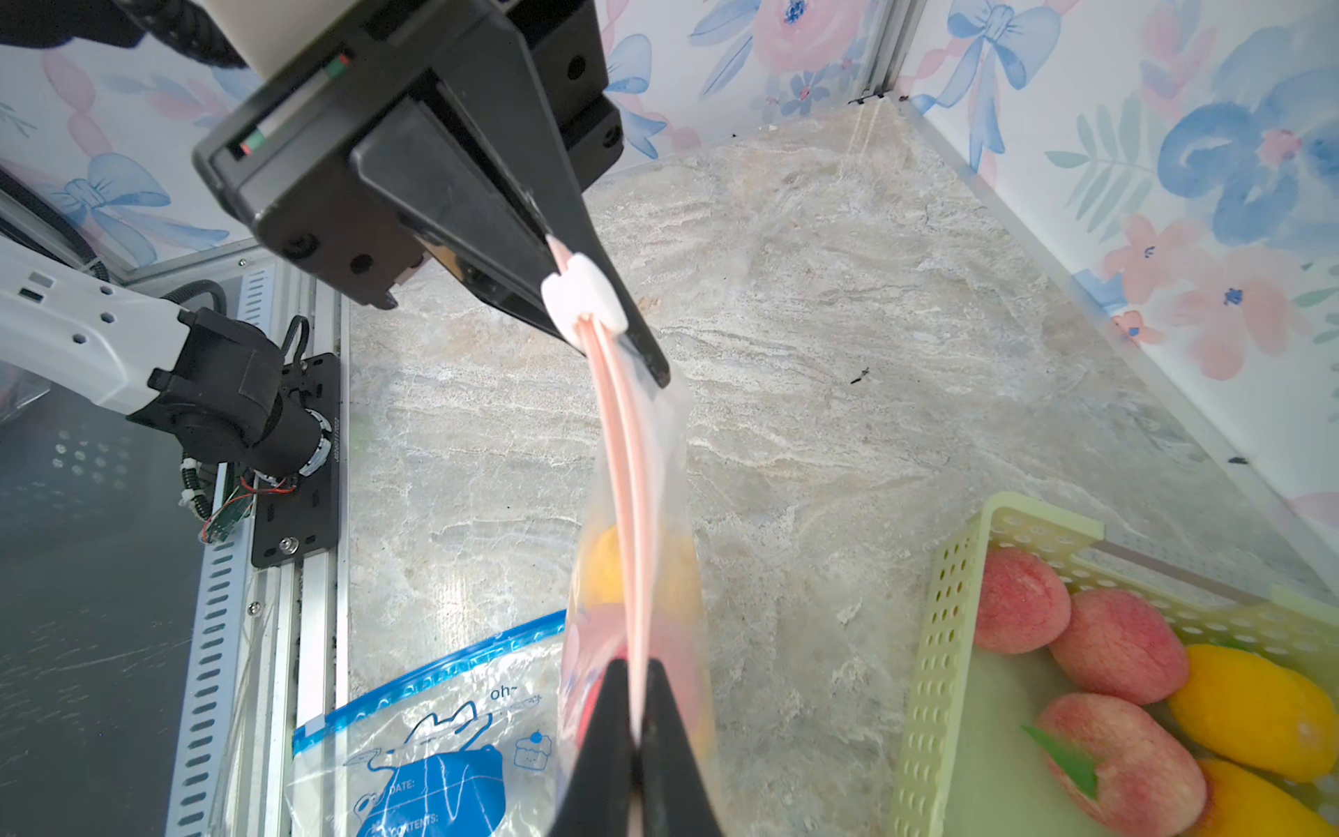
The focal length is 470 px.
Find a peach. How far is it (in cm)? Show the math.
Location: (1118, 649)
Edge pixels: (1104, 694), (1146, 603)
Size in pixels = sqrt((1146 - 1104)^2 + (694 - 603)^2) = 100 px
Actual size ≈ 5.8 cm
Distance from the camera = focal length * actual size / size in pixels = 470 * 5.8 / 100 = 27.3 cm
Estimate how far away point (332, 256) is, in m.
0.12
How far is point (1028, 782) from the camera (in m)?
0.30
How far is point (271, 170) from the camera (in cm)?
9.9
